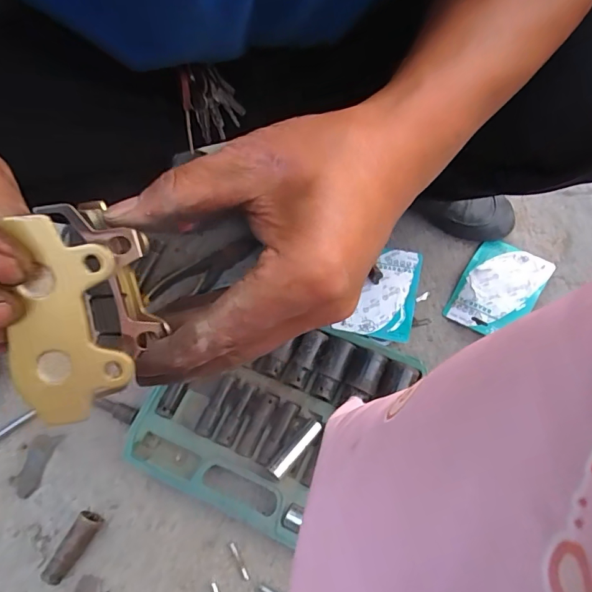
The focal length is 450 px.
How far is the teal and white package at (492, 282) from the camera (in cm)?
62.9
